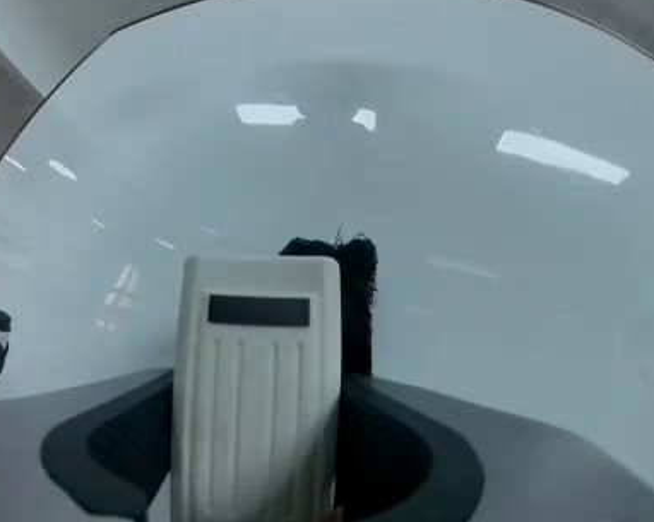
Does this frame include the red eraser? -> No.
Give the pixel coordinates of an eraser. -> (252, 411)
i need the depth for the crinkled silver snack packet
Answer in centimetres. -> Not in frame.
